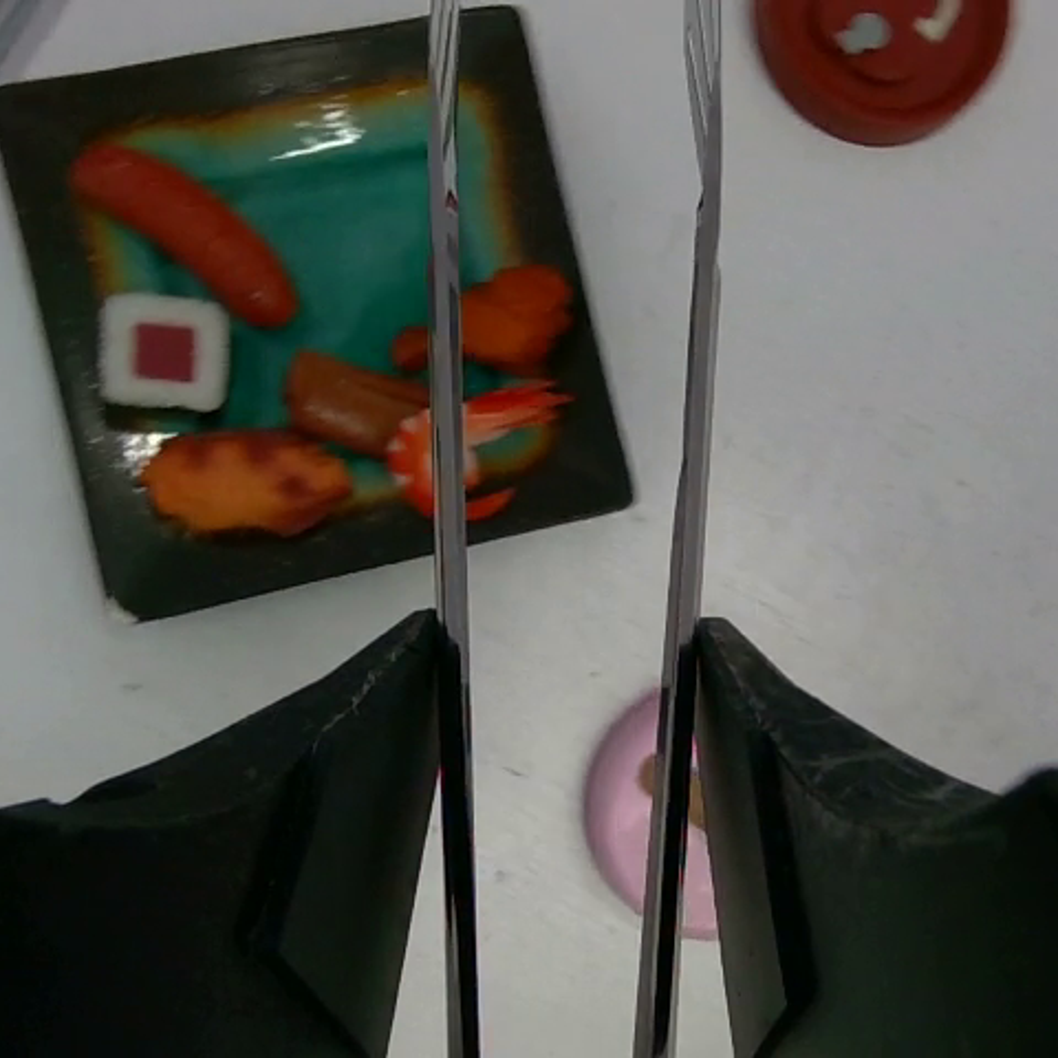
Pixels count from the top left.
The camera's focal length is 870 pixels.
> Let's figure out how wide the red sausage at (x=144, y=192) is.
I'd say 0.028 m.
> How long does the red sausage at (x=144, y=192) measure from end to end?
Approximately 0.096 m.
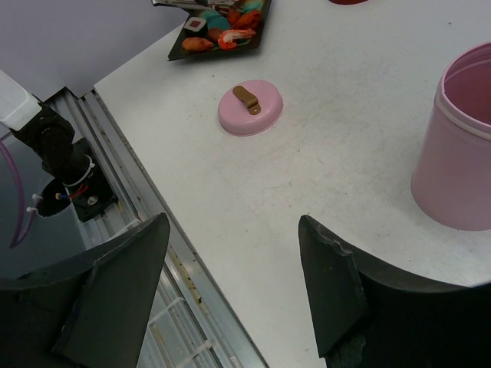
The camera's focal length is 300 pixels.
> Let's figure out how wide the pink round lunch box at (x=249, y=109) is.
I'd say 0.103 m.
